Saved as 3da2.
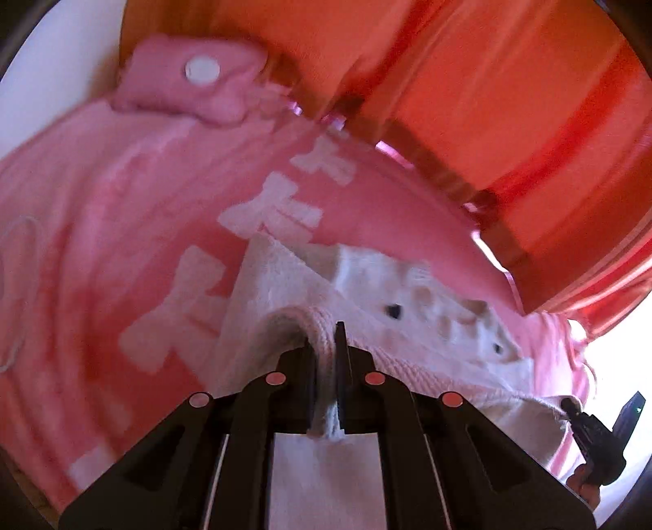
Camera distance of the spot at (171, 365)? It's 16.3 cm away.
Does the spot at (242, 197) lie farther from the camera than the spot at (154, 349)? Yes
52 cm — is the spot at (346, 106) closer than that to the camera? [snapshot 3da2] Yes
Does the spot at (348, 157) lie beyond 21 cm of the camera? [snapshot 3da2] Yes
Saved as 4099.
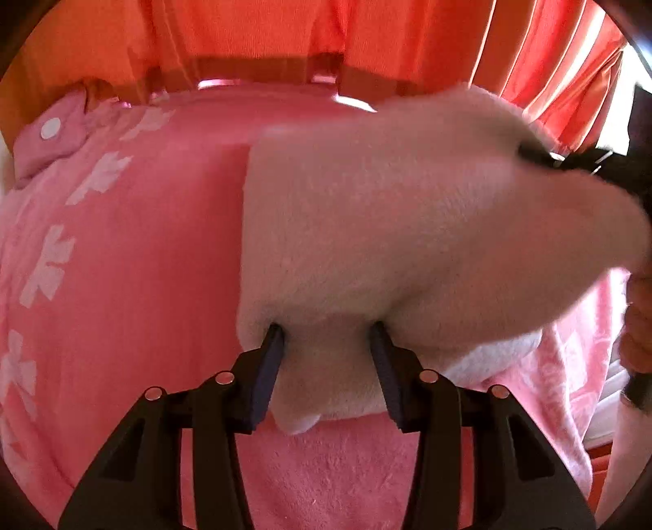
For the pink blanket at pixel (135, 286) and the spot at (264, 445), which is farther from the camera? Looks like the pink blanket at pixel (135, 286).
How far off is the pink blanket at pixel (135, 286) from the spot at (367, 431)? Roughly 21.0 cm.
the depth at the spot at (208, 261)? Estimated at 18.7 cm.
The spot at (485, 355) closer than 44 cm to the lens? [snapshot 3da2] Yes
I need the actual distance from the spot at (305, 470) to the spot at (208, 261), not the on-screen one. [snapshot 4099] Straight line: 17.1 cm.
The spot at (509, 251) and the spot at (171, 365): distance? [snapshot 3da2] ~61.7 cm
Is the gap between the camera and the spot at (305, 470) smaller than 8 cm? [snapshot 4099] No
